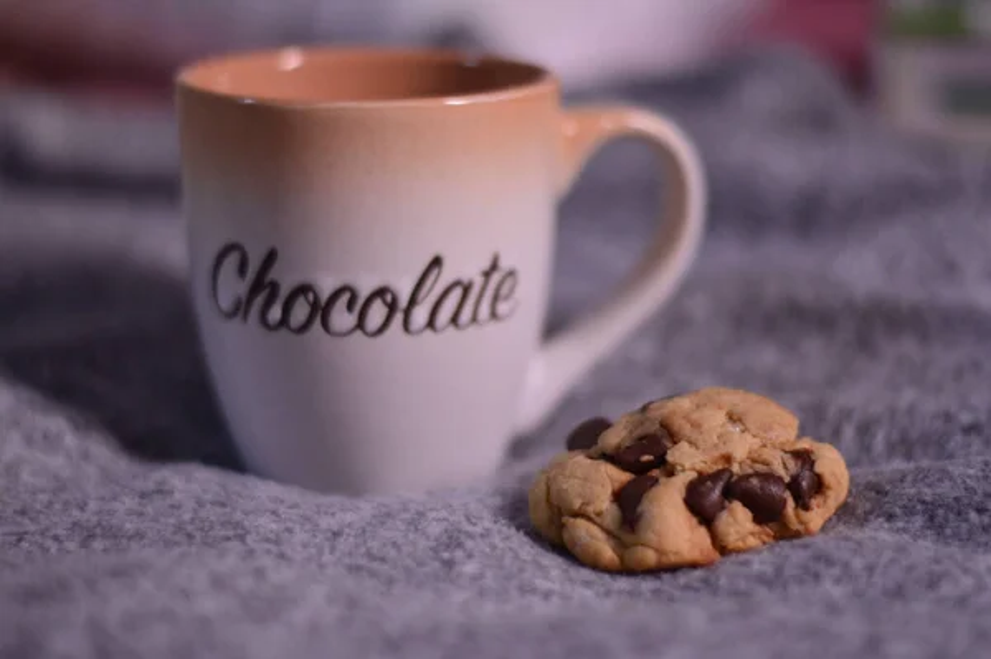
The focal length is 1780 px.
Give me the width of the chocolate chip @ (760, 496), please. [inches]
Close to 0.4 inches.
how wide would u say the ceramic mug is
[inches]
I'd say 4.0 inches.
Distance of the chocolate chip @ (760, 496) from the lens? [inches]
Somewhere near 14.4 inches.
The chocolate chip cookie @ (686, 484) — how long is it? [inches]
It's 2.6 inches long.
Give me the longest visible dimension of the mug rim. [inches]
My estimate is 3.7 inches.
